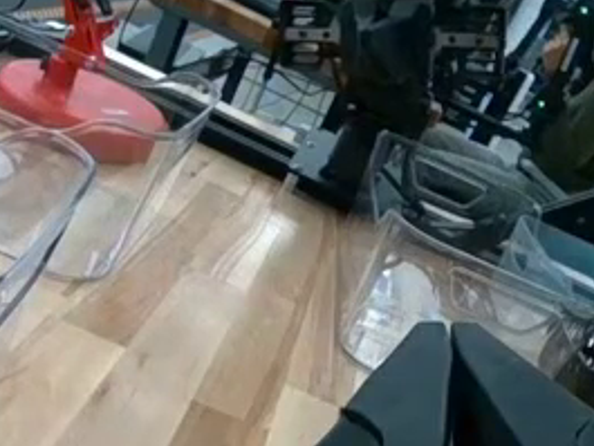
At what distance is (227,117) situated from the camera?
847 mm

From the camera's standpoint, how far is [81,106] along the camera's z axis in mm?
648

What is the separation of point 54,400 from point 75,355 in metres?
0.038

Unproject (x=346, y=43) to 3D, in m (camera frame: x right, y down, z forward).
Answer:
(0.042, -0.147, 0.599)

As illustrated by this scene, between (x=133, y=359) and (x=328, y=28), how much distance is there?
33.7 cm

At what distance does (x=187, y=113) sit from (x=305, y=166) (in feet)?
0.476

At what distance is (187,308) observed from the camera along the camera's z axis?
0.478 m

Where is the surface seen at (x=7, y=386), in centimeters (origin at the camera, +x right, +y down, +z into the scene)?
(-13.2, 7.6, 35.4)

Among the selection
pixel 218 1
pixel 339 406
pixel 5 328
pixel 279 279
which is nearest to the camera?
pixel 5 328

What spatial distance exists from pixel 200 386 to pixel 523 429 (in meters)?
0.356

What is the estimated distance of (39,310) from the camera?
414mm

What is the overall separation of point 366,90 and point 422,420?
68.1cm

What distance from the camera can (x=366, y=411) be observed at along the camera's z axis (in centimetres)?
7.3

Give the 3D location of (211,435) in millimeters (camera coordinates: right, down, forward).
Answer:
(-42, 108, 376)

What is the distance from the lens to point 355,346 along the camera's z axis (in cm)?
52.0

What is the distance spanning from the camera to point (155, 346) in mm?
427

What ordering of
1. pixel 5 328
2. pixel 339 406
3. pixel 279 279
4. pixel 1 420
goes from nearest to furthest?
pixel 1 420, pixel 5 328, pixel 339 406, pixel 279 279

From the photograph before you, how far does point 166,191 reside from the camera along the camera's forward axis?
630mm

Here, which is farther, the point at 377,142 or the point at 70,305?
the point at 377,142

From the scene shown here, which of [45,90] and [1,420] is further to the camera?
[45,90]

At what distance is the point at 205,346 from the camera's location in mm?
448

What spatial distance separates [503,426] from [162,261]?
0.462 m

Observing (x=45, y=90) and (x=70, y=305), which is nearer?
(x=70, y=305)
